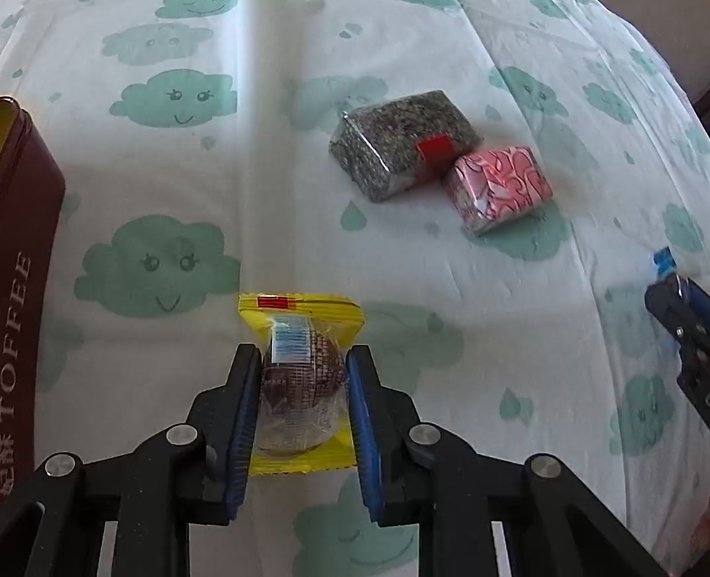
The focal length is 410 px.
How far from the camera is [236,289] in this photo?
14.9 cm

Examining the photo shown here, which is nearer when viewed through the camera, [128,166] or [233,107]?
[128,166]

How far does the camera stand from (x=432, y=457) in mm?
71

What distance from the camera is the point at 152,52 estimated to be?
7.12 inches

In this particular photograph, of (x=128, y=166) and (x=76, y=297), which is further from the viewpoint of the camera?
(x=128, y=166)

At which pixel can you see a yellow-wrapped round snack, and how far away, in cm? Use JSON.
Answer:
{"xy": [300, 387], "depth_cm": 11.0}

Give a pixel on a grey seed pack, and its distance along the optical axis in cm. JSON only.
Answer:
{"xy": [400, 142], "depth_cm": 15.9}

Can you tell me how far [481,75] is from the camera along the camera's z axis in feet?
0.77

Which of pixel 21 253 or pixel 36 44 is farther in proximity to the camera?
pixel 36 44

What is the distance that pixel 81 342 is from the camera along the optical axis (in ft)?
0.41

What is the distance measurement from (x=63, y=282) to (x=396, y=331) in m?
0.13

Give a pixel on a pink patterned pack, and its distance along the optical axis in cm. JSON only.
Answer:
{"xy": [495, 188], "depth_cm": 16.7}

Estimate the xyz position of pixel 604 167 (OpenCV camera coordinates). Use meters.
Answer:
(0.175, -0.078, 0.236)

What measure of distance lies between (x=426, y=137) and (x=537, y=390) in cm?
12.0

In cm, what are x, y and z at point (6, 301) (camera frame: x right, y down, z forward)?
(-11.3, 0.7, 9.8)

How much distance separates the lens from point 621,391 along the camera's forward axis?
0.583ft

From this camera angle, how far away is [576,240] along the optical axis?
20.3 centimetres

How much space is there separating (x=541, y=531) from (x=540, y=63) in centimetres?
32.4

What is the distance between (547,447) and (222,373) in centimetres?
14.0

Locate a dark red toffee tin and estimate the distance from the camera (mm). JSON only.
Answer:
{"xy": [2, 281], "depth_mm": 96}

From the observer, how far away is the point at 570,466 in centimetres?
15.8
